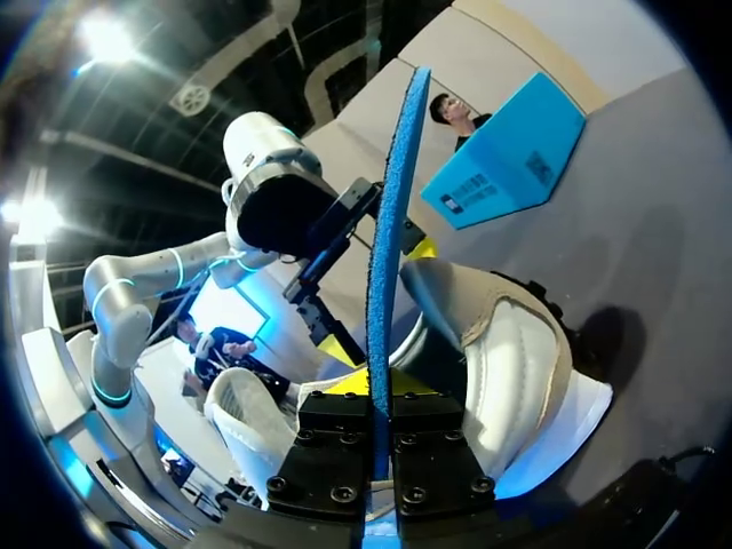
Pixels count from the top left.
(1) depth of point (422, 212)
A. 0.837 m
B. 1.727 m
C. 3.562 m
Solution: B
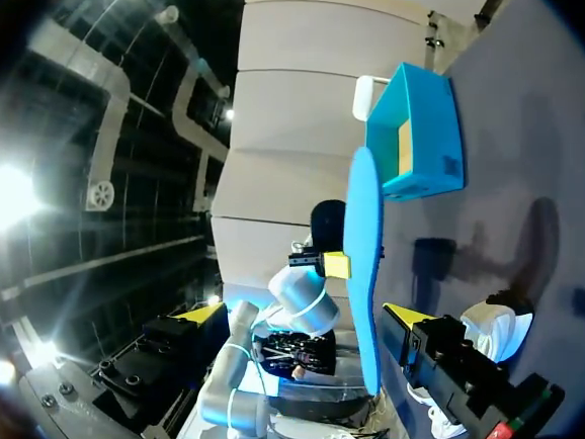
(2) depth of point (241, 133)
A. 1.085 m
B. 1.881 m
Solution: B
